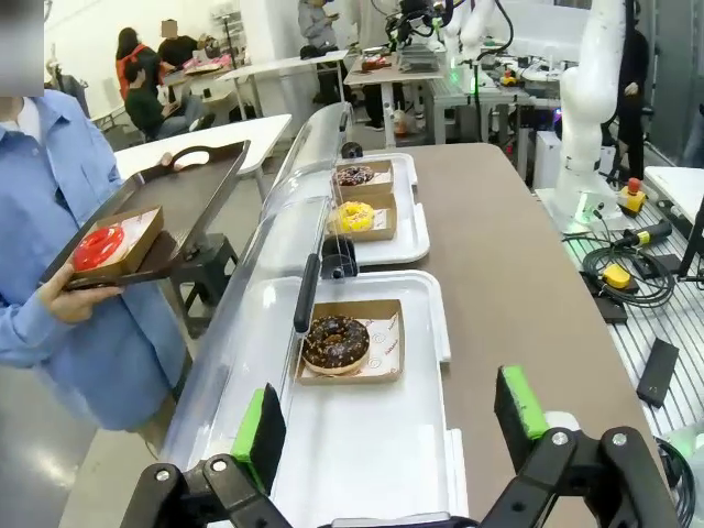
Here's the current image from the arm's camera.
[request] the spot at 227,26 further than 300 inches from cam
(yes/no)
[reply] no
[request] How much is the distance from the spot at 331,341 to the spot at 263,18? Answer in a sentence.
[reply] Measured point to point, the spot at 331,341 and the spot at 263,18 are 3756 millimeters apart.
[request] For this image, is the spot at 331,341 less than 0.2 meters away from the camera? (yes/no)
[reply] no
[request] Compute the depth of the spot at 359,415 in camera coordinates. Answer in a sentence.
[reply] Along the camera's viewing axis, the spot at 359,415 is 452 millimeters out.
